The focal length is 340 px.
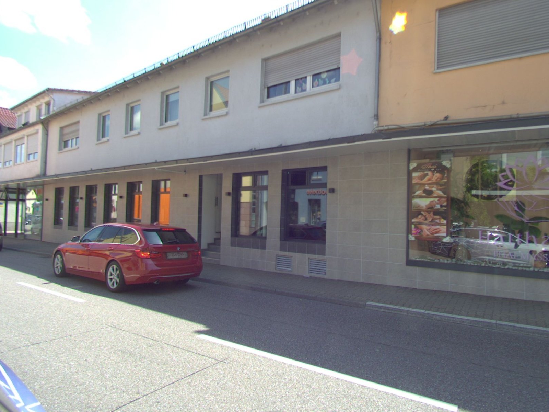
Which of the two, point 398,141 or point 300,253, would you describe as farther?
point 300,253

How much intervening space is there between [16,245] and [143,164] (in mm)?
12116

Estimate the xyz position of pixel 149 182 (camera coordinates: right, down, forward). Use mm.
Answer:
(-4783, -884, 13148)

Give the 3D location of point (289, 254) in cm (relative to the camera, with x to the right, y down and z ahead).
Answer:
(39, 123, 898)

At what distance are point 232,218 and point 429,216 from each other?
563 centimetres

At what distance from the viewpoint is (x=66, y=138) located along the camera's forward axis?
18.6 m

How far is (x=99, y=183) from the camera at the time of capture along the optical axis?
15705 mm

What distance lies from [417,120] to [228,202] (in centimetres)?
574

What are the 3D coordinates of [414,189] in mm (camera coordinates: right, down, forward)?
(2944, -347, 7175)

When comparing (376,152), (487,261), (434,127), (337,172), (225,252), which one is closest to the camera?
(434,127)

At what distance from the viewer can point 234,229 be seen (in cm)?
1044

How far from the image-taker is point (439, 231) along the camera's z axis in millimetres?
6889

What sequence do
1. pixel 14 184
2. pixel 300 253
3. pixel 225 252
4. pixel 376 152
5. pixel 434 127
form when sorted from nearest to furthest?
pixel 434 127 → pixel 376 152 → pixel 300 253 → pixel 225 252 → pixel 14 184

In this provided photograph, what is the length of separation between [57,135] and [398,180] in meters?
19.0

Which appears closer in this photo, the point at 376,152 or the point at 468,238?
the point at 376,152

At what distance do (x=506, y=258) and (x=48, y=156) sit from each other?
2210 cm

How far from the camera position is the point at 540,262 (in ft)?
22.3

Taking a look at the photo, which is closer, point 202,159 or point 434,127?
point 434,127

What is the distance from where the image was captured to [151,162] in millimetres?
10786

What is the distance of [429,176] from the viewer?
276 inches

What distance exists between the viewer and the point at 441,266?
268 inches

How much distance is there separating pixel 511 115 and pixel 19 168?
2597 centimetres

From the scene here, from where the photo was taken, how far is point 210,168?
36.3 ft
